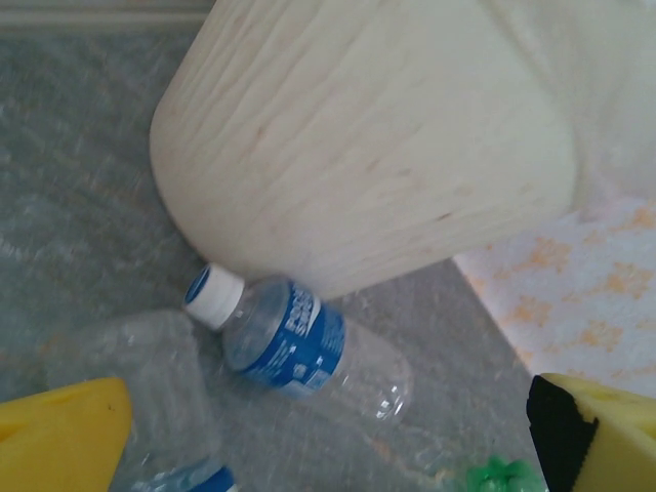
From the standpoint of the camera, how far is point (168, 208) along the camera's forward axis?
263 millimetres

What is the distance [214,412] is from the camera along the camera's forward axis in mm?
235

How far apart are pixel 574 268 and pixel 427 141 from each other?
0.479m

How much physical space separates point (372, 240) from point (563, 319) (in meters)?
0.489

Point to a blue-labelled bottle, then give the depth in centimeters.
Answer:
(292, 343), 21.9 centimeters

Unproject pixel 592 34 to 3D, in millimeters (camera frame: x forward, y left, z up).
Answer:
(117, -79, 62)

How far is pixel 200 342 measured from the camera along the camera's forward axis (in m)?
0.246

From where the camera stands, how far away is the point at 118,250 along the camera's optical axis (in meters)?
0.234

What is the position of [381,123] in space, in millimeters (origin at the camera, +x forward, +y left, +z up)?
(163, -24, 50)

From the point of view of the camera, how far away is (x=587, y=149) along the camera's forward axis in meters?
0.148

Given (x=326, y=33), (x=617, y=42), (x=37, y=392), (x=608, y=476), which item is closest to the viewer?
(x=608, y=476)

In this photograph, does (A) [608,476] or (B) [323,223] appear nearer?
(A) [608,476]

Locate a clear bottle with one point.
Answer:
(164, 379)

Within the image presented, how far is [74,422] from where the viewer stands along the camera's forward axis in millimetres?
77

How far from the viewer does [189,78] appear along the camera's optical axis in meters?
0.229

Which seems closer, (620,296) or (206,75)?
(206,75)

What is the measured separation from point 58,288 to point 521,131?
0.740ft

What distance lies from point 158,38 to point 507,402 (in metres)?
0.543

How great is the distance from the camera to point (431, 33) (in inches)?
5.43
